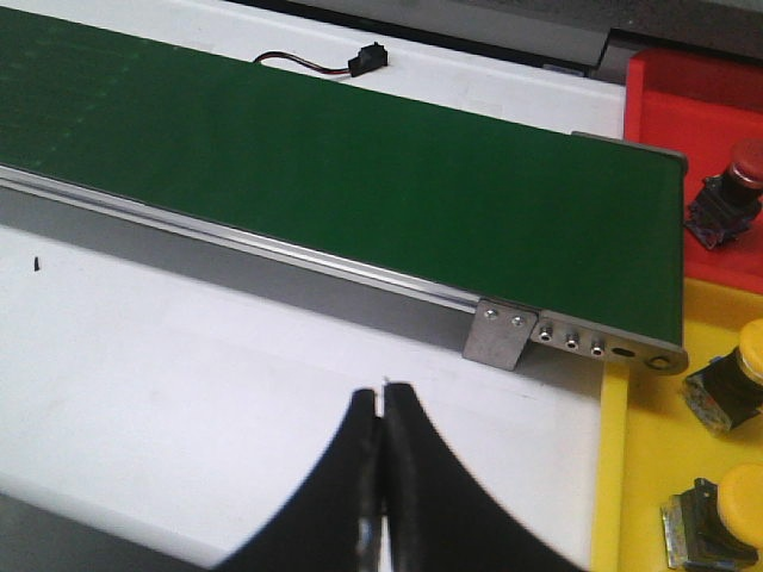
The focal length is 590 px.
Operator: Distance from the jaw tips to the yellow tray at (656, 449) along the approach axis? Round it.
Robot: approx. 20cm
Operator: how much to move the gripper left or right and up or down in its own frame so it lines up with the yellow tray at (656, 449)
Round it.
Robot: right 16cm / down 15cm
